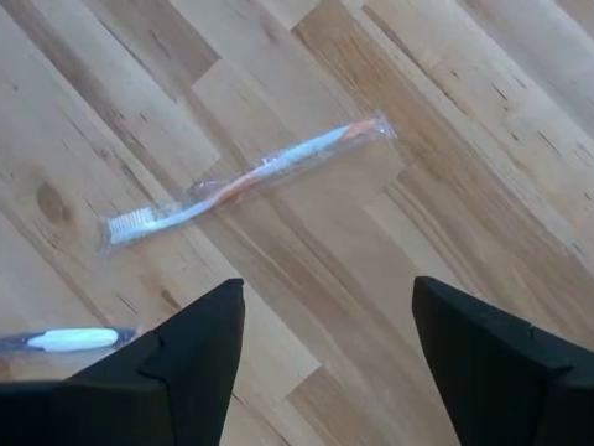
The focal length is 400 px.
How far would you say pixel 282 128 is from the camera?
264 millimetres

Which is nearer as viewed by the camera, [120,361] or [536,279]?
[120,361]

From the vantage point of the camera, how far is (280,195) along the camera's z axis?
0.863 ft

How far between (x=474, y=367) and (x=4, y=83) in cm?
33.9

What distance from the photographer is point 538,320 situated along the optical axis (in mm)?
250

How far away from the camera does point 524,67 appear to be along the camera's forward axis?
25.3 centimetres

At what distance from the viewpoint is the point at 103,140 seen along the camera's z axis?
0.273 metres

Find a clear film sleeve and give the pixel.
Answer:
(246, 182)

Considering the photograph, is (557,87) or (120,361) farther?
(557,87)

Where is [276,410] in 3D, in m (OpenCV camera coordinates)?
(-0.013, 0.122, 0.261)

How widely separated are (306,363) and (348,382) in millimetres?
29

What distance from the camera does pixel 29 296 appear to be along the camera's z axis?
0.274 meters

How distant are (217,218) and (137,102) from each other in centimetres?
9.7

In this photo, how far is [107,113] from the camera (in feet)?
0.896

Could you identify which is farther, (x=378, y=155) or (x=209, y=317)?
(x=378, y=155)

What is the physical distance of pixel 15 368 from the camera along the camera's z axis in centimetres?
27.3

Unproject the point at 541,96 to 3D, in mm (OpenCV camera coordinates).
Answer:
(155, -80, 252)

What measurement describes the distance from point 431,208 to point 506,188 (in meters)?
0.049
